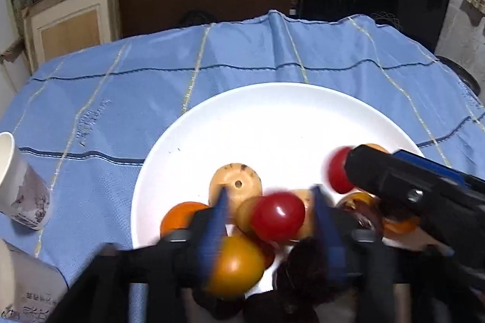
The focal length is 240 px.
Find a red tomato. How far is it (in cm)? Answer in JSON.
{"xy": [278, 215], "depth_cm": 11.8}
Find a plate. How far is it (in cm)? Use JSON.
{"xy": [283, 130], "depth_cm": 23.8}
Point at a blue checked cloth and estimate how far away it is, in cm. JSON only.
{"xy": [103, 104], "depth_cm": 26.2}
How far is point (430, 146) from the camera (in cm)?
25.2
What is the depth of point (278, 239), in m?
0.12
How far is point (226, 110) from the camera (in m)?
0.23
